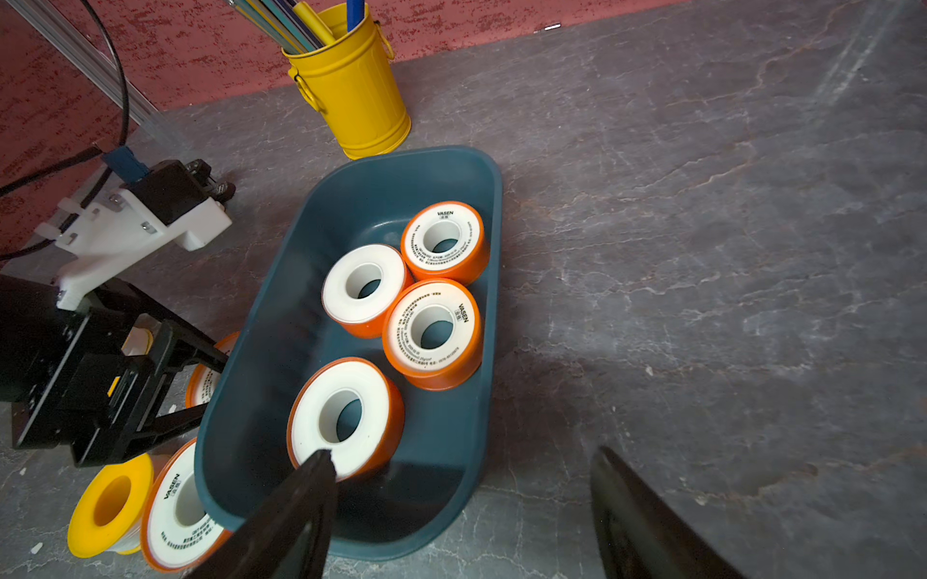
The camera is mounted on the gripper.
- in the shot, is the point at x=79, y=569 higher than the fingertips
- No.
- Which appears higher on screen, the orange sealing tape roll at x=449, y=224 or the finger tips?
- The orange sealing tape roll at x=449, y=224.
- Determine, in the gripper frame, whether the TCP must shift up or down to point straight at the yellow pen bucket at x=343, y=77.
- Up.
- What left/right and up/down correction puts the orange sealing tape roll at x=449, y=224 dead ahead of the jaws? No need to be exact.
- 1 cm to the left / 1 cm up.
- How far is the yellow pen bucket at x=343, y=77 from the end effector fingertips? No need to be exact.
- About 34 cm.
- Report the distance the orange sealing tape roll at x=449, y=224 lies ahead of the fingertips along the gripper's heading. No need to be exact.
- About 20 cm.
